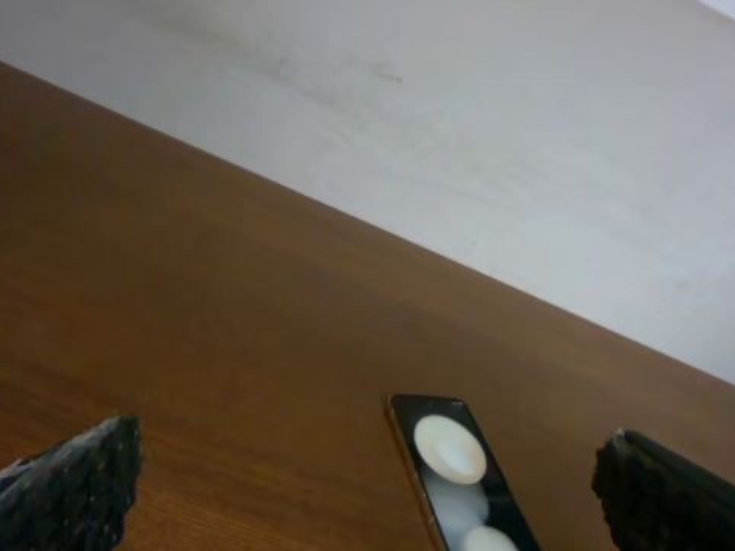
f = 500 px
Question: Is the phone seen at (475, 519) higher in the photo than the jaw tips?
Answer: no

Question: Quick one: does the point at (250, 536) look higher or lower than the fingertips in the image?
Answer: lower

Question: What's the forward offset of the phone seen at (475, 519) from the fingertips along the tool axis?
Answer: 0.139 m

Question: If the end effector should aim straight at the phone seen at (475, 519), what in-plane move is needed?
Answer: 0.060 m right, 0.198 m down

